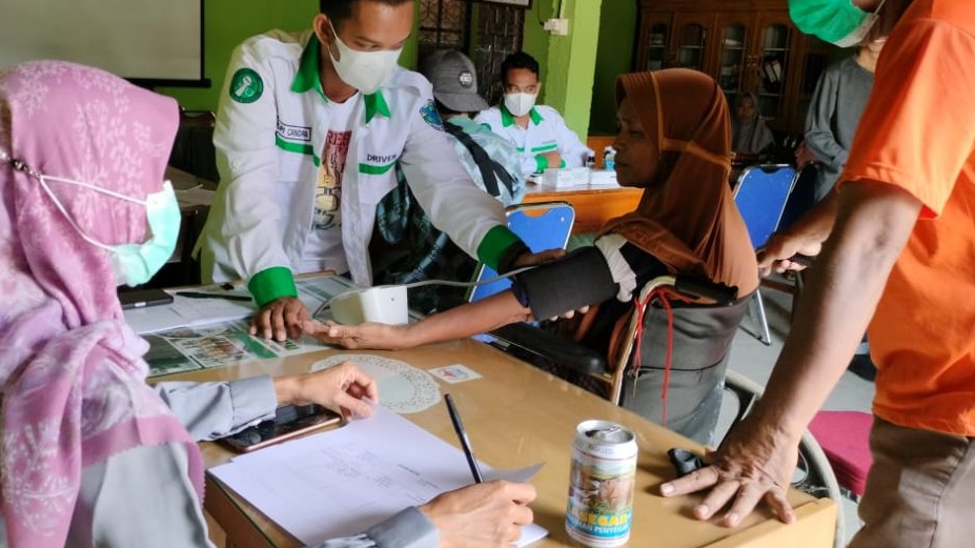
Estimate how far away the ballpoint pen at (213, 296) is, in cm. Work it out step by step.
Edges: (175, 293), (251, 298)
True span across the line of sight ≈ 16.2 cm
Apparent span = √((251 - 175)² + (298 - 293)²) = 76 px
Focal length ≈ 830 px
Depth = focal length × true span / apparent span = 830 × 16.2 / 76 = 176.9 cm
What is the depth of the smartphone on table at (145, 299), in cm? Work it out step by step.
Edges: (118, 298), (173, 297)
True span across the line of sight ≈ 10.9 cm
Apparent span = √((173 - 118)² + (298 - 297)²) = 55 px
Depth = focal length × true span / apparent span = 830 × 10.9 / 55 = 164.5 cm
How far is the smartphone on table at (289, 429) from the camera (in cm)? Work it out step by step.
Edges: (218, 443), (331, 410)
True span across the line of sight ≈ 16.2 cm
Apparent span = √((331 - 218)² + (443 - 410)²) = 118 px
Depth = focal length × true span / apparent span = 830 × 16.2 / 118 = 113.9 cm
